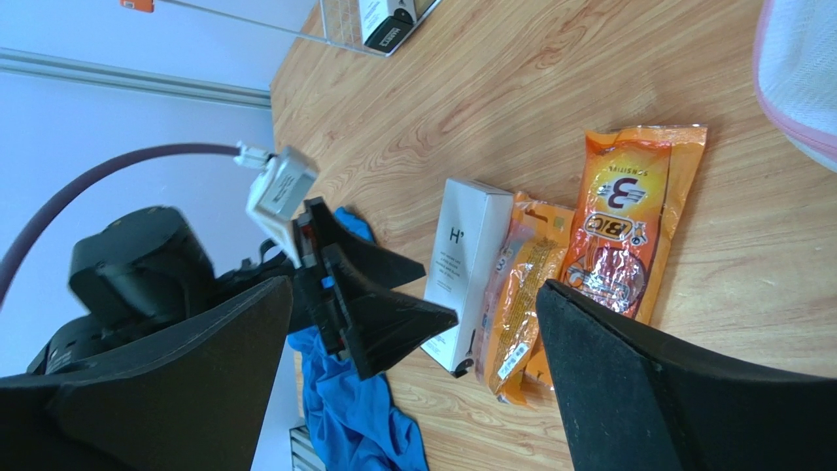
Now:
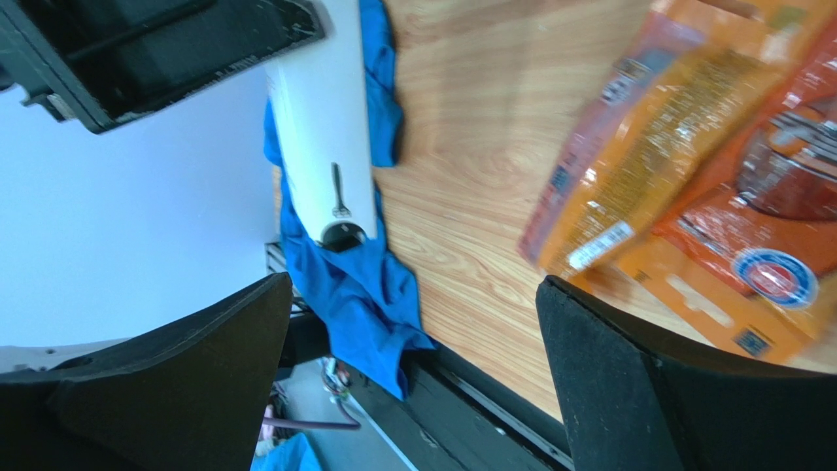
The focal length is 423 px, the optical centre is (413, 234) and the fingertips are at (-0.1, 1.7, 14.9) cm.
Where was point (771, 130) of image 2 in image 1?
[568, 275]
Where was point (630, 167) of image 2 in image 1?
[517, 308]
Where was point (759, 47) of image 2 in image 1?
[554, 235]
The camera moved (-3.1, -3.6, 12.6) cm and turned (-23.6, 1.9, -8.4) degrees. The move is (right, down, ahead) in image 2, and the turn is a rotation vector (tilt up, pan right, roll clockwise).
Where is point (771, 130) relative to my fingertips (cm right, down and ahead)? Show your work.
Match in image 1: (568, 275)
Lens distortion: small
With the camera's turn undone = (568, 275) rotated by (23.6, -1.9, 8.4) degrees = (563, 120)
Disparity in x = 563 - 771 = -208 px
Pixels from centre = 563 - 413 = 150 px
Depth = (focal length * move right - pixels from centre * move ahead) / disparity = (423 * (-3.1) - 150 * 12.6) / (-208) = (-1311.3 - 1890) / (-208) = -3201.3 / (-208) = 15.4 cm
Right of the camera ≈ 13.2 cm
Down from the camera ≈ -3.8 cm
Offset = (right, down, depth) - fingertips = (13.2, -3.8, 15.4) - (-0.1, 1.7, 14.9) = (13.3, -5.5, 0.5) cm
Between the fingers? no
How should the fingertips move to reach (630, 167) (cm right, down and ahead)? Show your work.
Match in image 1: (517, 308)
Lens distortion: small
With the camera's turn undone = (517, 308) rotated by (23.6, -1.9, 8.4) degrees = (504, 145)
Disparity in x = 504 - 630 = -126 px
Pixels from centre = 504 - 413 = 91 px
Depth = (focal length * move right - pixels from centre * move ahead) / disparity = (423 * (-3.1) - 91 * 12.6) / (-126) = (-1311.3 - 1146.6) / (-126) = -2457.9 / (-126) = 19.5 cm
Right of the camera = (x - centre x) * depth / focal length = (630 - 413) * 19.5 / 423 = 10.0 cm
Down from the camera = (y - centre y) * depth / focal length = (167 - 234) * 19.5 / 423 = -3.1 cm
Offset = (right, down, depth) - fingertips = (10.0, -3.1, 19.5) - (-0.1, 1.7, 14.9) = (10.1, -4.8, 4.6) cm
Between the fingers? no
